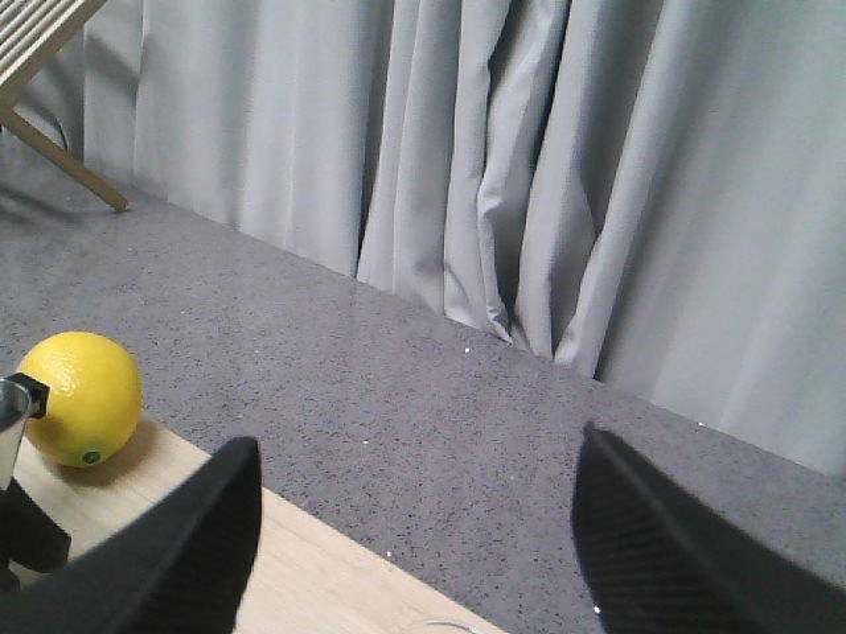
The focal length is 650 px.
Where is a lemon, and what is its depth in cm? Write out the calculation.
Position in the image: (89, 370)
Edge pixels: (76, 332), (89, 465)
Size in pixels = √((89 - 76)² + (465 - 332)²) = 134 px
Actual size ≈ 7.7 cm
Distance = focal length × actual size / size in pixels = 650 × 7.7 / 134 = 37.4 cm
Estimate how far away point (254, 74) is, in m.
0.753
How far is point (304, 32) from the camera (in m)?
0.674
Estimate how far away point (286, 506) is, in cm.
37.1
